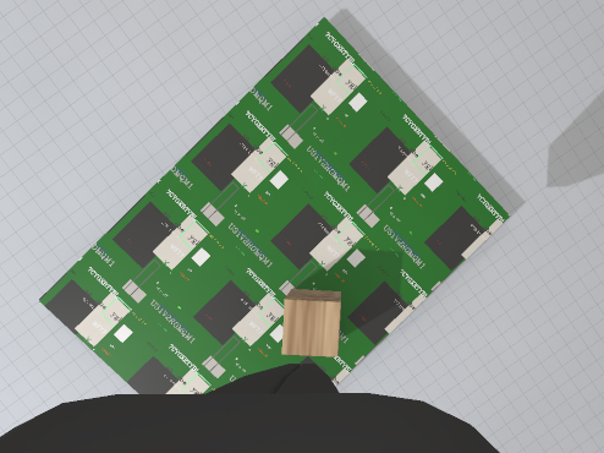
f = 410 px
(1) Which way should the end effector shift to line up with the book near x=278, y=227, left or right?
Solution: left
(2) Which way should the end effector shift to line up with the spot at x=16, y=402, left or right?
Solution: left
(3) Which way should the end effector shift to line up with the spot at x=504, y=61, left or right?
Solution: right
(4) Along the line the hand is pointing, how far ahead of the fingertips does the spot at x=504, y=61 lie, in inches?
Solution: 4.0
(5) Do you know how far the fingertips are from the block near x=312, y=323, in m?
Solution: 0.059
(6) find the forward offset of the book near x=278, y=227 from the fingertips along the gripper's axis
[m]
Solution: 0.085
